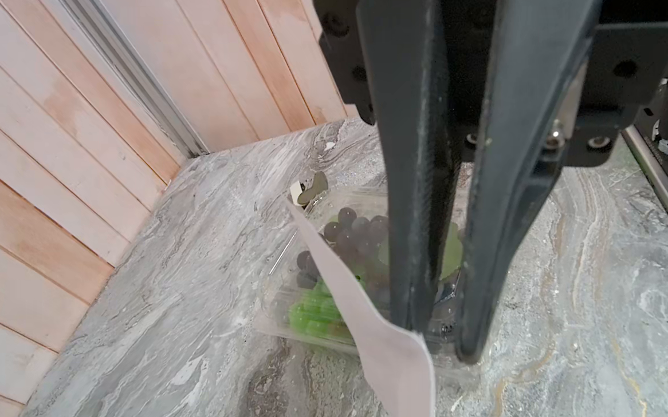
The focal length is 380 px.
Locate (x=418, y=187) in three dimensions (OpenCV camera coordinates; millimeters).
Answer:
(19, -4, 84)

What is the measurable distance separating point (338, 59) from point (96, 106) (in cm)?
70.0

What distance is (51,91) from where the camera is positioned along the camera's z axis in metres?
0.652

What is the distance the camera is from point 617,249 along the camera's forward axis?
29.6cm

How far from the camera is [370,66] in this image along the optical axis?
0.092m

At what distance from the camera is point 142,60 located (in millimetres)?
756

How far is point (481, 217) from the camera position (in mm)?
74

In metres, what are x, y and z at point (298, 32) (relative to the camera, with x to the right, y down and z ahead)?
(-0.052, -0.270, 0.673)

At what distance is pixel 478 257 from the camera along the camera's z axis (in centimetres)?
7.4

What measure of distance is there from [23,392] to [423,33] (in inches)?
25.03

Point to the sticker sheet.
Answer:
(396, 372)

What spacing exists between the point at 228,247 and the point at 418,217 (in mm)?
488

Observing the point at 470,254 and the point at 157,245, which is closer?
the point at 470,254

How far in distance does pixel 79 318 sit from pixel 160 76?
16.01 inches

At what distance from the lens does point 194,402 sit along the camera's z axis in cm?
39.0

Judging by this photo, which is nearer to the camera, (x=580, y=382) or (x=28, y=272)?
(x=580, y=382)

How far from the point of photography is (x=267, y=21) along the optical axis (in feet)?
2.205

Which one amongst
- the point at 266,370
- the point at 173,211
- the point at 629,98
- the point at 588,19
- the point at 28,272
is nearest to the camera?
the point at 588,19
